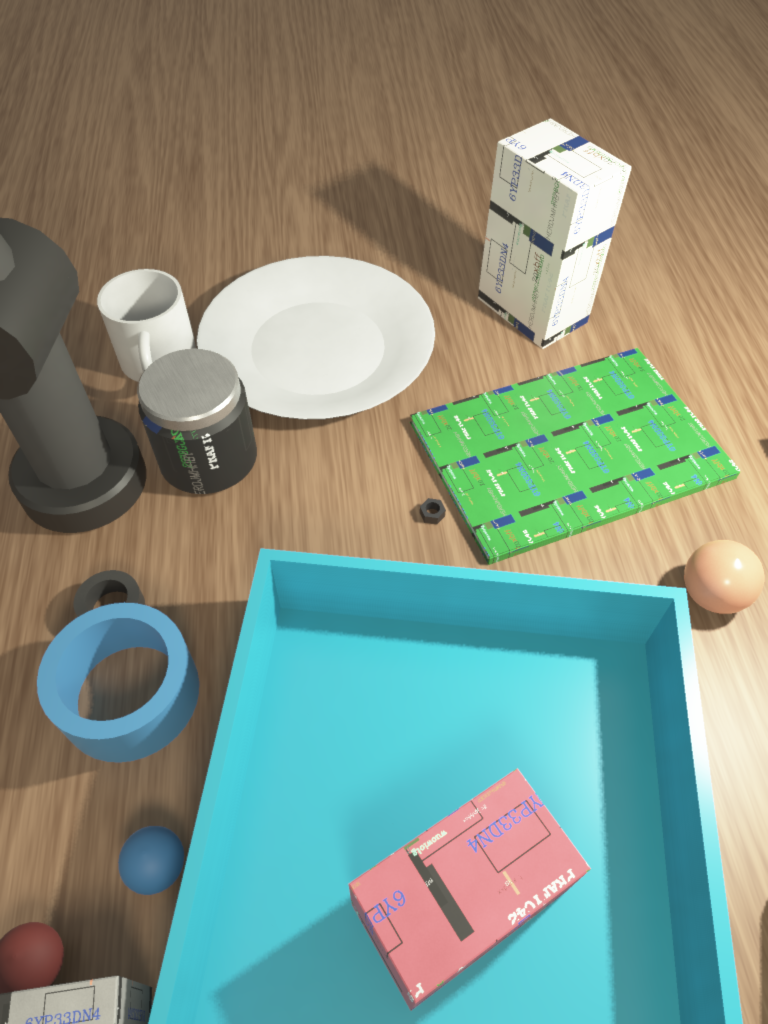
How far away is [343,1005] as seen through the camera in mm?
461

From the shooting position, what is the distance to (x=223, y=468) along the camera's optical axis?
2.148ft

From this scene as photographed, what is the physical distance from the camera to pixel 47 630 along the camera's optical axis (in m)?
0.605

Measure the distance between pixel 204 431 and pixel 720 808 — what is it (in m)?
0.463

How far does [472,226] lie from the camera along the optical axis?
90.5 cm

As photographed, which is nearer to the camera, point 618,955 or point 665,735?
point 618,955

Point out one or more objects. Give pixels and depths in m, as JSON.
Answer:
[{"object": "ball", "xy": [29, 957], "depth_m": 0.444}, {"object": "jar", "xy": [197, 420], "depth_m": 0.604}]

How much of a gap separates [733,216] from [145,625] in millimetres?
807

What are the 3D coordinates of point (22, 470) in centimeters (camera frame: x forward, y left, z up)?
(65.1, 30.1, 3.5)

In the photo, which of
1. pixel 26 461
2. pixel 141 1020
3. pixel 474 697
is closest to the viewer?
pixel 141 1020

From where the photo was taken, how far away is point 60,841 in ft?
1.693

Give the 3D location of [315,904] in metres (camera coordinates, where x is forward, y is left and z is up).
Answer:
(0.492, 0.043, -0.247)

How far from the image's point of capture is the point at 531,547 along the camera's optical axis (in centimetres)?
64.5

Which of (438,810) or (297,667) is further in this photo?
(297,667)

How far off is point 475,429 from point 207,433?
0.794ft

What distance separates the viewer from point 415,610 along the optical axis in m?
0.593

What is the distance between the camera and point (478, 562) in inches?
25.28

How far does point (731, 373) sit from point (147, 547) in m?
0.576
